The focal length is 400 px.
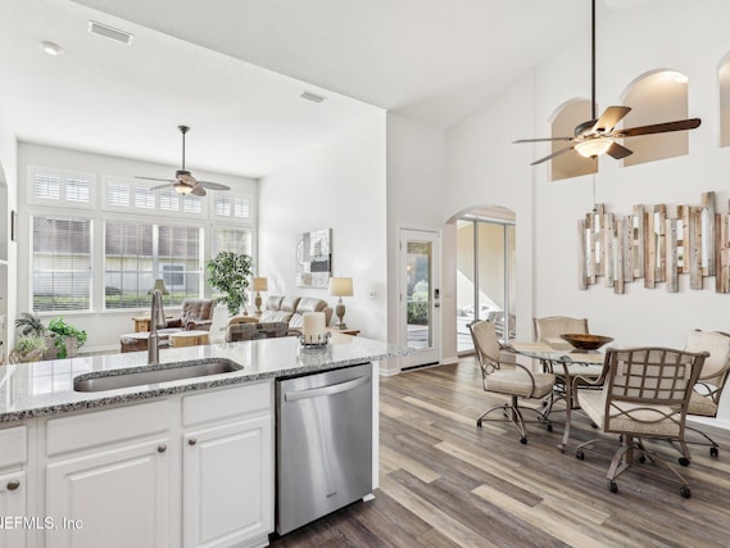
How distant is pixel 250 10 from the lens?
142 inches

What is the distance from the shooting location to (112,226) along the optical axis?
7272 millimetres

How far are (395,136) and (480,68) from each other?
4.46 ft

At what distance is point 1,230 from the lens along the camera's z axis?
5361mm

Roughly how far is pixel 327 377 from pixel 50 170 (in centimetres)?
725

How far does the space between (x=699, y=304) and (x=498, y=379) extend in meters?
2.22

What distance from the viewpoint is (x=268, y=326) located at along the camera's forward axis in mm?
3166

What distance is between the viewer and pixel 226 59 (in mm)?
4255

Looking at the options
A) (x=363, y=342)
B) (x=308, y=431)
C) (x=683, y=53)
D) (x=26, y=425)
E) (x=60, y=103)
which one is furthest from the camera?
(x=60, y=103)

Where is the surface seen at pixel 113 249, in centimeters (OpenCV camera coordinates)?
(-472, -46, 730)

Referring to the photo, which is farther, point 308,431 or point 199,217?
point 199,217

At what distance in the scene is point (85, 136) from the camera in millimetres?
6221

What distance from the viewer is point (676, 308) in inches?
164

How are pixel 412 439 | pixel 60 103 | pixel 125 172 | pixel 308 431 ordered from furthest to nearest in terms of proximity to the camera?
pixel 125 172 → pixel 60 103 → pixel 412 439 → pixel 308 431

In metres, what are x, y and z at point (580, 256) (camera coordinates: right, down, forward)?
(2.56, -0.21, 4.84)

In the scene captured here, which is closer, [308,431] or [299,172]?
[308,431]

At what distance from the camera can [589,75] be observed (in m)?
4.86

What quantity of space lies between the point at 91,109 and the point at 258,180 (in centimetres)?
391

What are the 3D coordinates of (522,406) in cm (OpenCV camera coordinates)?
(168, 142, 433)

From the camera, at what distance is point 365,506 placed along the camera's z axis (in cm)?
240

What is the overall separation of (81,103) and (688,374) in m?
6.90

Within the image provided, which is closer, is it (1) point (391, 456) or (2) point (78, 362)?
(2) point (78, 362)

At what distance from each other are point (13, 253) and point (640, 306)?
334 inches
